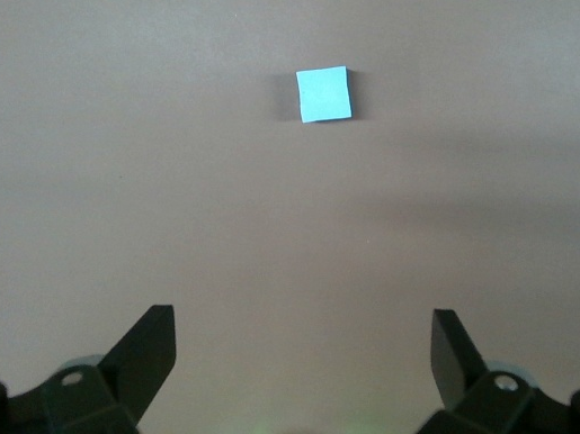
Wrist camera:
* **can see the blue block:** Yes
